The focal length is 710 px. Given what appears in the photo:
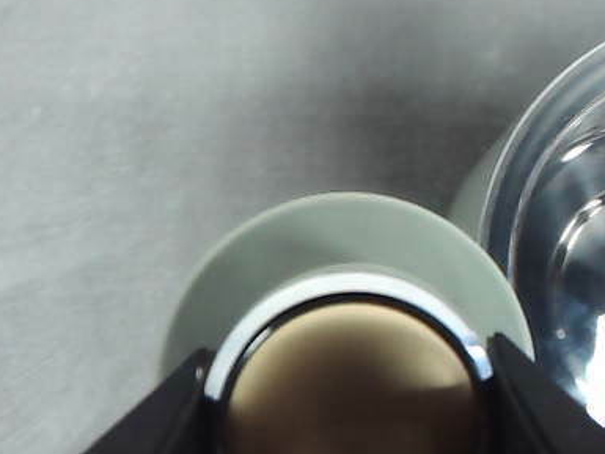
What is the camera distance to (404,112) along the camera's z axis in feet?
1.458

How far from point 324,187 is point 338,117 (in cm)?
4.7

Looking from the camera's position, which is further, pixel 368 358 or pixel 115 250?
pixel 115 250

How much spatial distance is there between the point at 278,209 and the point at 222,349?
0.032 meters

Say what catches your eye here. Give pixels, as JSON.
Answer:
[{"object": "glass lid", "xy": [233, 96]}]

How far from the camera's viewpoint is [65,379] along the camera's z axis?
433 millimetres

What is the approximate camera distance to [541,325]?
36.9 centimetres

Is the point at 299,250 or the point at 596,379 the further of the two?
the point at 596,379

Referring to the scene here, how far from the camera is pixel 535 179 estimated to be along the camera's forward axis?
0.299 metres

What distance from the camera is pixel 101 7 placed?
1.575 feet

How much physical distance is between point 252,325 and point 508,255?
20.8 centimetres

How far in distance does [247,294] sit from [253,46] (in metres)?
0.362

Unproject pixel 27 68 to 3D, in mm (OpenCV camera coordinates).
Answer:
(-177, -103, 476)

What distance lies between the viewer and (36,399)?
0.432 meters

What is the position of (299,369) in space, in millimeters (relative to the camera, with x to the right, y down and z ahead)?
(0, 20, 104)

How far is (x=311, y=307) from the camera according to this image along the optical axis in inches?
4.12

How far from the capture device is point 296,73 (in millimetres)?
457
